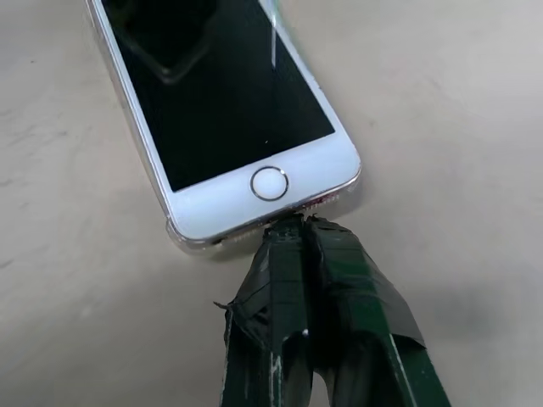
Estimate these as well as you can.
<question>What's the camera depth reading for the point at [119, 231]?
1) 25.7 cm
2) 15.9 cm
3) 9.9 cm</question>
<answer>3)</answer>
<question>From this vantage point, how far off is the point at [32, 359]?
1) 8.6 cm
2) 17.7 cm</question>
<answer>1)</answer>
<question>Looking at this photo, what's the depth of the point at [393, 179]?
1) 11.0 cm
2) 4.8 cm
3) 3.2 cm
4) 7.3 cm</question>
<answer>1)</answer>
<question>Of the point at [321, 292] and the point at [138, 225], which one is farther from the camera?
1) the point at [321, 292]
2) the point at [138, 225]</question>
<answer>2)</answer>
<question>Please report the distance between the lens and the point at [413, 181].
1) 11.0 cm
2) 17.1 cm</question>
<answer>1)</answer>
